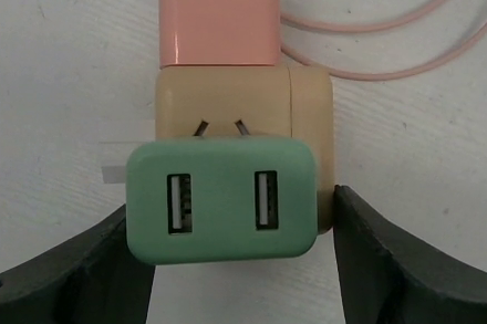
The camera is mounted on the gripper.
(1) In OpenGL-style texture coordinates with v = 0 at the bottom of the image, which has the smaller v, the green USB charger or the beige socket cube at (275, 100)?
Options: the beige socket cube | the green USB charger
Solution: the green USB charger
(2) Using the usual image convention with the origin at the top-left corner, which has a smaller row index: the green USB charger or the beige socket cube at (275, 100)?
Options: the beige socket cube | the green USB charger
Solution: the beige socket cube
